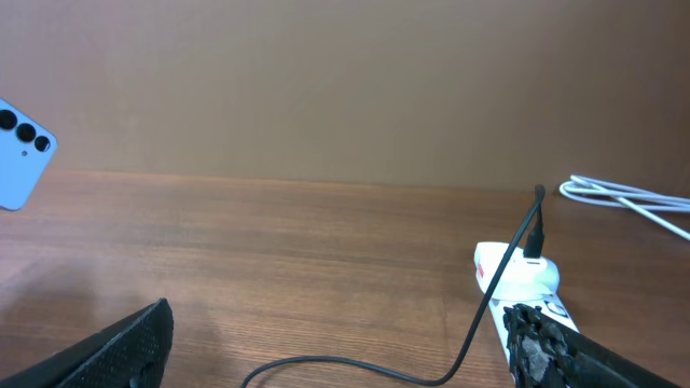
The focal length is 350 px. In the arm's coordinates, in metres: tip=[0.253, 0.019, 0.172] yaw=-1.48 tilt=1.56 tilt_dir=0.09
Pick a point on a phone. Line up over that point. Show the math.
Phone: at (27, 141)
Where the gripper would land: below the picture
Error right in the picture ~ -0.246 m
Error up in the picture ~ 0.188 m
Picture right, in the arm's axes = (cos(yaw), sin(yaw)) = (cos(-1.48), sin(-1.48)) = (0.091, -0.996)
Picture up, in the arm's axes = (-sin(yaw), cos(yaw)) = (0.996, 0.091)
Move = error right * picture right + error up * picture up = -0.246 * (0.091, -0.996) + 0.188 * (0.996, 0.091) = (0.165, 0.262) m
Target = tip + move = (0.253, 0.019) + (0.165, 0.262) = (0.418, 0.281) m
Length of the move = sqrt(0.165**2 + 0.262**2) = 0.310 m
Lined up already (within 0.02 m)? 0.310 >= 0.02, so no
